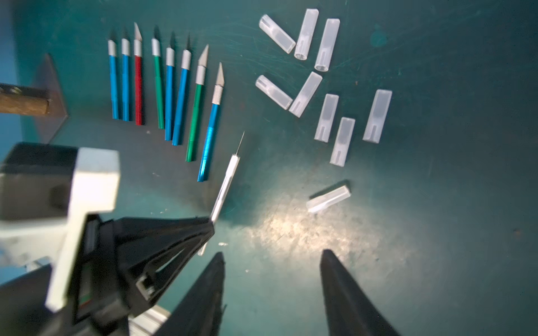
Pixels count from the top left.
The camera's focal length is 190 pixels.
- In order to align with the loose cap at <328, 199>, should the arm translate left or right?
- Right.
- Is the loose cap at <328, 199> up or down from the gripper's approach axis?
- Down.
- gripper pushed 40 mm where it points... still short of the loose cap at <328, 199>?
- Yes.
